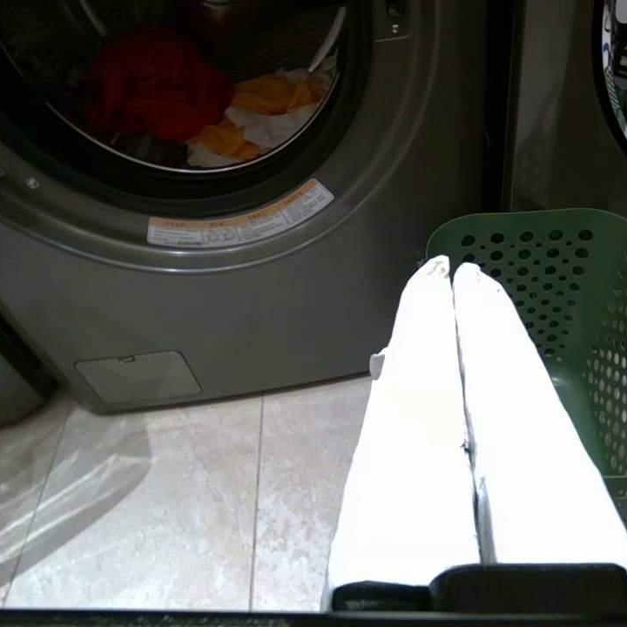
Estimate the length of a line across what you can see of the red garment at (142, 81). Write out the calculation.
Real span ~ 23.5 cm
Edge pixels: (89, 74), (233, 94)
Span in the image = sqrt((233 - 89)**2 + (94 - 74)**2) = 145 px
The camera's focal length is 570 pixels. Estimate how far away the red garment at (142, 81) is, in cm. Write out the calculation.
Depth = focal length * real span / span in the image = 570 * 23.5 / 145 = 92.4 cm
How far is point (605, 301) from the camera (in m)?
0.80
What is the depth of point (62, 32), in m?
0.92
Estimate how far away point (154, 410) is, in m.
0.94
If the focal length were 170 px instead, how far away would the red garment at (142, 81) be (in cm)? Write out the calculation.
Depth = focal length * real span / span in the image = 170 * 23.5 / 145 = 27.6 cm
